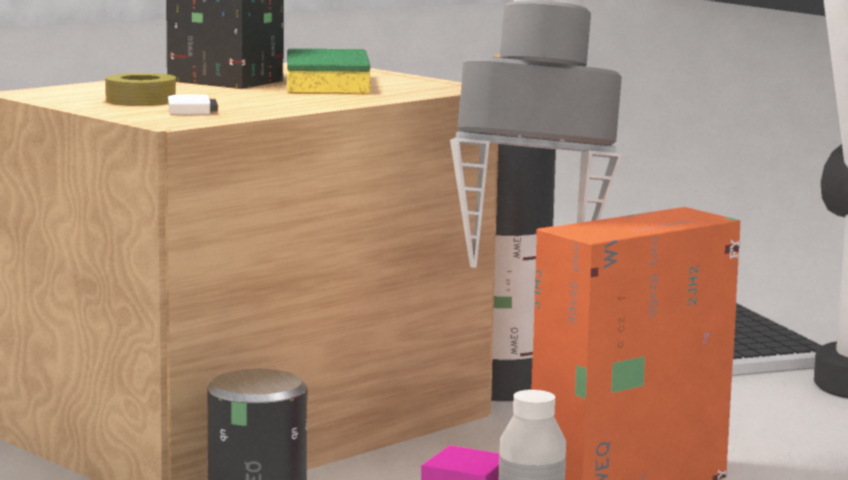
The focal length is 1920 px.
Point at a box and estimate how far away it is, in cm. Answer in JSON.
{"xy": [639, 342], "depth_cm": 147.6}
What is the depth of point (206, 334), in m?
1.469
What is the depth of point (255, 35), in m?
1.633
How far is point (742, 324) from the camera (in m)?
1.980
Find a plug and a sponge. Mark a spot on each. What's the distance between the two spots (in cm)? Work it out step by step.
Plug: at (191, 104), depth ≈ 148.4 cm
Sponge: at (328, 71), depth ≈ 160.6 cm
Gap across the image ≈ 10.6 cm
Depth gap = 160.6 − 148.4 = 12.2 cm
Total distance = √(gap across the image² + depth gap²) = √(10.6² + 12.2²) = 16.2 cm
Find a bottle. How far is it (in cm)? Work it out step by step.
Position in the image: (532, 440)
Opposite edges: (502, 435), (562, 435)
Span in the image = 562 − 502 = 60 px
True span ≈ 4.4 cm
Distance = focal length × true span / span in the image = 1920 × 4.4 / 60 = 140.8 cm
